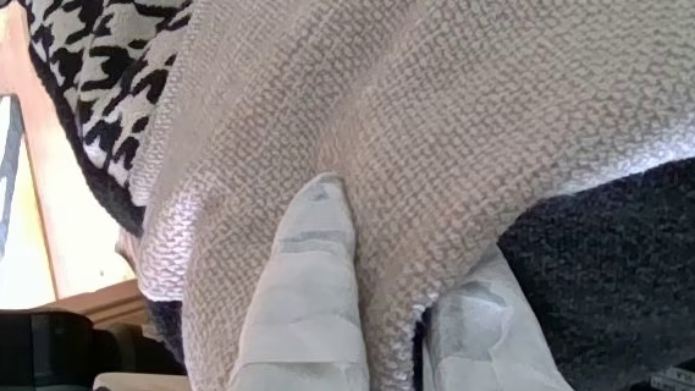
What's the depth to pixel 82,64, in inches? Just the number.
10.2

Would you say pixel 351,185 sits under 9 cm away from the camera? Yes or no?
No

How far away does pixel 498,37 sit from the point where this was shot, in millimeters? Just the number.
133

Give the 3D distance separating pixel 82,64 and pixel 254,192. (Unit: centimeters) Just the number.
13.4

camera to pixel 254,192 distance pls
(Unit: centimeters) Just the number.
15.2

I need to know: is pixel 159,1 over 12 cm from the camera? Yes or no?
Yes

